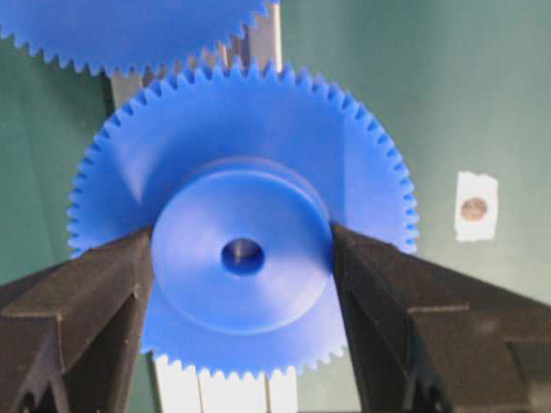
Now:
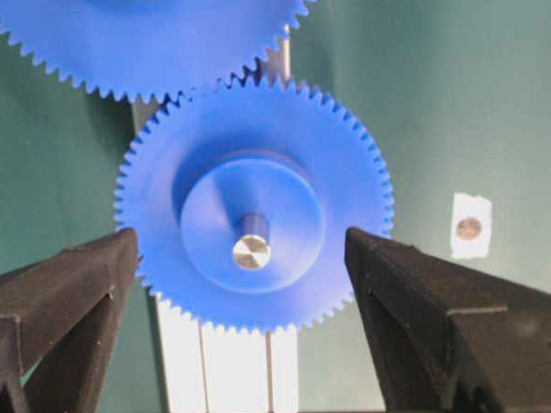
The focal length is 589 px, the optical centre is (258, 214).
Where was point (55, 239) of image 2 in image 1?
[37, 227]
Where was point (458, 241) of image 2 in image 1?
[462, 223]
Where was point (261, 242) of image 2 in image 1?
moved
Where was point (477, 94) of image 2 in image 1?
[483, 65]
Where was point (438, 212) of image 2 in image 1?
[442, 192]
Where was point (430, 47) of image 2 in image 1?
[432, 15]
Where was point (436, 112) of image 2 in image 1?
[440, 85]
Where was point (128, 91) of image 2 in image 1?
[105, 65]
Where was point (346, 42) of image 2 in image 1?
[342, 10]
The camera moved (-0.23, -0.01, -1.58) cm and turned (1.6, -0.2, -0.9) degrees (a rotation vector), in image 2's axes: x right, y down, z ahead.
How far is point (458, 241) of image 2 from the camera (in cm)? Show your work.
Same point in image 1: (462, 223)
Lens distortion: small
Without the rotation = (462, 223) rotated by (-1.6, 0.2, 0.9) degrees = (464, 243)
Disparity in x = 464 - 458 = 6 px, too small to triangulate
Estimated depth ≈ 27.5 cm
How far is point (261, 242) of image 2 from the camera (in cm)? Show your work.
Same point in image 1: it moved, so can't triangulate
Estimated depth ≈ 19.0 cm
